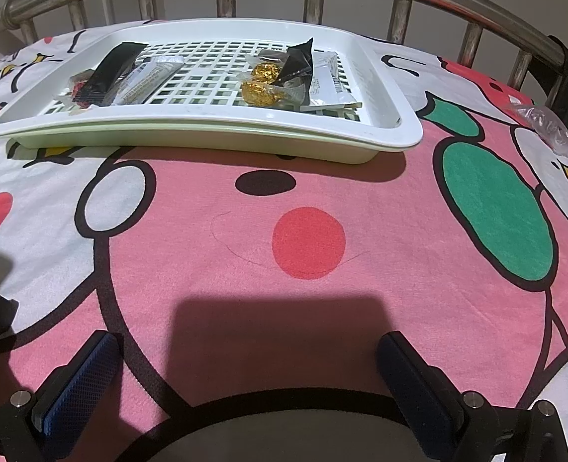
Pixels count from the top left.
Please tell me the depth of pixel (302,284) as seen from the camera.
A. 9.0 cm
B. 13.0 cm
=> B. 13.0 cm
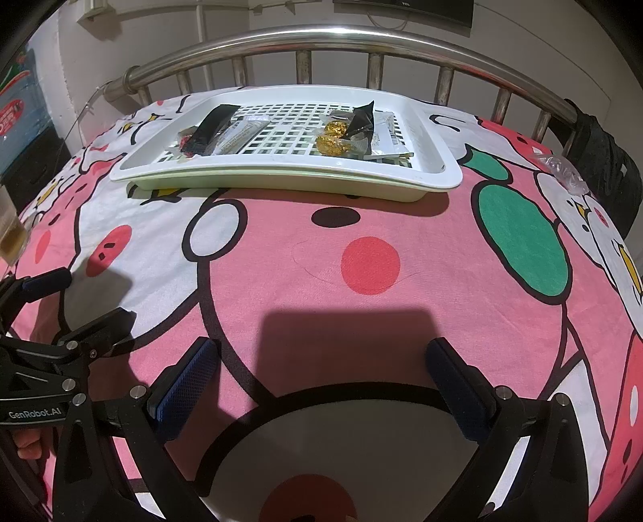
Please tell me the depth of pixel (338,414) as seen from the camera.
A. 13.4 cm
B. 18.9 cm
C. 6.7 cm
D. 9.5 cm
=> D. 9.5 cm
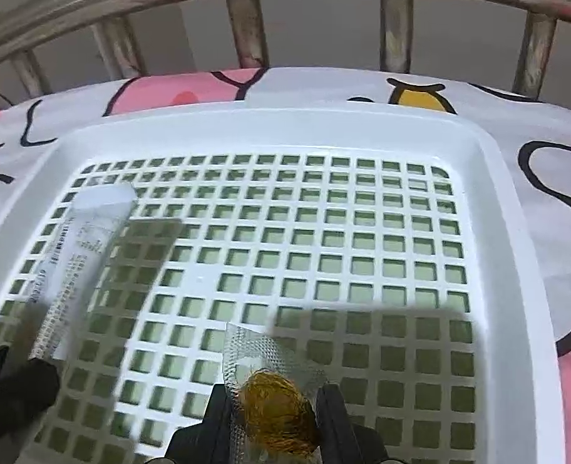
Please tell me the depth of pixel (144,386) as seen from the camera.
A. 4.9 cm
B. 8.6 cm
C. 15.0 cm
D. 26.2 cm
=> C. 15.0 cm
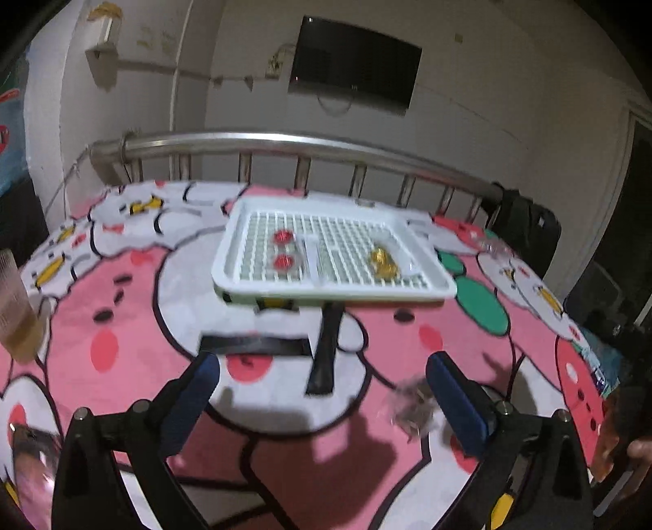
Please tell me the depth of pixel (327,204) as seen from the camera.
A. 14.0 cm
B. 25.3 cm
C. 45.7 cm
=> C. 45.7 cm
